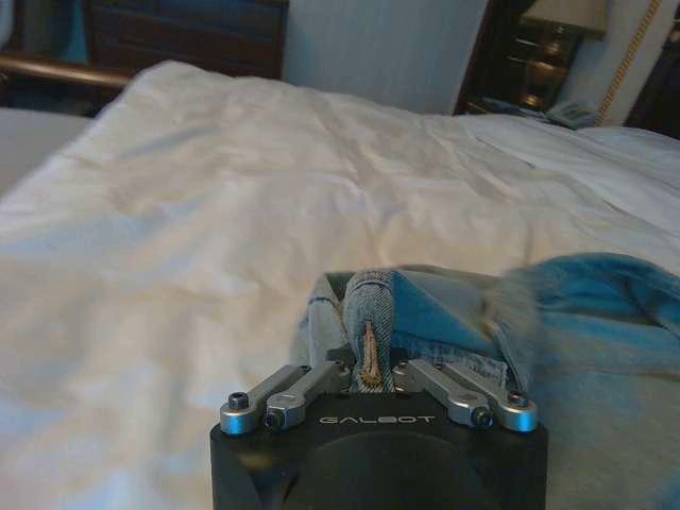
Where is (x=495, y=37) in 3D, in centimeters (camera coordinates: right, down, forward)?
(120.8, -173.4, 324.8)

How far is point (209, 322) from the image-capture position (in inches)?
14.25

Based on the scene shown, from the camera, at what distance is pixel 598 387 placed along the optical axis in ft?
1.270

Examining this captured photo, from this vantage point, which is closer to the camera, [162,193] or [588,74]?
[162,193]

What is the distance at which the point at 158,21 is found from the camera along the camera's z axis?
247.1 centimetres

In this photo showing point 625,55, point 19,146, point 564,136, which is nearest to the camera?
point 19,146

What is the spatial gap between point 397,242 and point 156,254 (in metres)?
0.317

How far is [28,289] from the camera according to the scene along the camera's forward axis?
1.087ft

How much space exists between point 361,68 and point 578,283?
10.619 feet

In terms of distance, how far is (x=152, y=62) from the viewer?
8.365 feet

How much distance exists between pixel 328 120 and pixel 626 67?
187.3cm

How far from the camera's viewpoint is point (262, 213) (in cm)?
53.7

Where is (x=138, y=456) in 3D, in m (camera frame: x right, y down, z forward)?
(-0.119, 0.116, 0.245)

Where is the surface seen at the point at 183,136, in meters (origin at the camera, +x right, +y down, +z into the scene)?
(-0.287, -0.224, 0.759)

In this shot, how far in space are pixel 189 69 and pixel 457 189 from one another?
0.960 metres

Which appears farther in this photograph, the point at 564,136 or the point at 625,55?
the point at 625,55

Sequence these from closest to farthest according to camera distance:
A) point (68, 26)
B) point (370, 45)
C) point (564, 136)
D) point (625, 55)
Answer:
point (564, 136), point (625, 55), point (68, 26), point (370, 45)

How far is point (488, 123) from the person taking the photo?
1448 millimetres

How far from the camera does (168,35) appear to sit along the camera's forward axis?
2516 mm

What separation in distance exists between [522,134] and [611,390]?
1.090 metres

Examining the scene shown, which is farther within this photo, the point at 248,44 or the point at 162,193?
the point at 248,44

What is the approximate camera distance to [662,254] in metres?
0.704

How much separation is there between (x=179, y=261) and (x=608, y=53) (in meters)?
2.597
